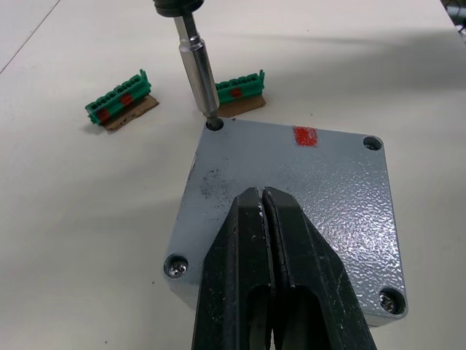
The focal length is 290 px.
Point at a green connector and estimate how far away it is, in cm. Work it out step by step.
Location: (133, 90)
Opposite edges: (90, 118), (147, 80)
Size in the image = √((147 - 90)² + (118 - 80)²) = 69 px
Real size ≈ 4.8 cm
Distance = focal length × real size / size in the image = 290 × 4.8 / 69 = 20.2 cm
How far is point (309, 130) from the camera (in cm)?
11.9
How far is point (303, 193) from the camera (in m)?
0.101
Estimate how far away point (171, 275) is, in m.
0.085
